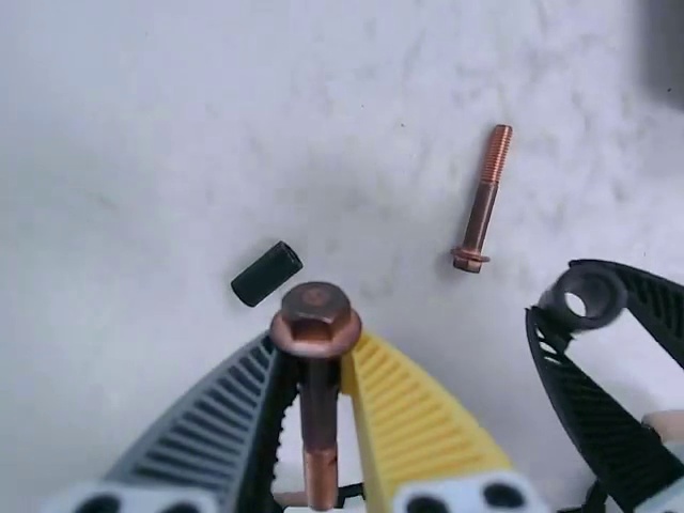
dist the copper bolt seen at [314, 320] to pixel [409, 497]? Answer in a sentence.
=> I get 4.8 cm.
Can you see whether the spare sleeve seen at [266, 273] or the copper bolt seen at [314, 320] is farther from the camera? Answer in a sentence.
=> The farther one is the spare sleeve.
What's the distance from my viewpoint to the white worktop seen at [161, 128]? Tell me briefly.
=> Somewhere near 24.3 cm.
Pixel [236, 153] is how far from the camera? Tell me briefly.
=> 24.7 cm.
Say how far pixel [236, 153] is from the spare sleeve seen at [266, 273]. Tell me briefly.
=> Around 6.3 cm.
Which of the two, pixel [248, 220] or pixel [409, 497], is further from the camera? Answer in a sentence.
=> That's pixel [248, 220].
What distance separates pixel [269, 191] from the camera? Answer in a sentence.
=> Its depth is about 25.1 cm.
